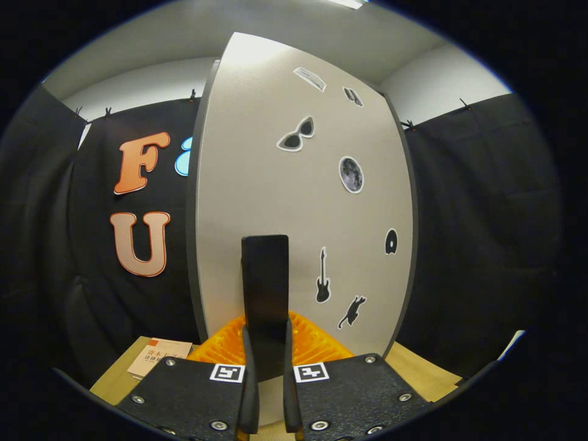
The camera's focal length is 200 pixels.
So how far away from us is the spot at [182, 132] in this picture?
66.1 cm.
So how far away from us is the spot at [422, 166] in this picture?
91.0 cm.
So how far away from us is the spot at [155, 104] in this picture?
65.0 cm.
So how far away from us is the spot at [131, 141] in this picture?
59.0 cm.
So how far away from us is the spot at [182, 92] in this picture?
73.2 cm.
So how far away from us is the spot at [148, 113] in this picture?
63.2 cm.
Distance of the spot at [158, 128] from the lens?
63.3 cm.
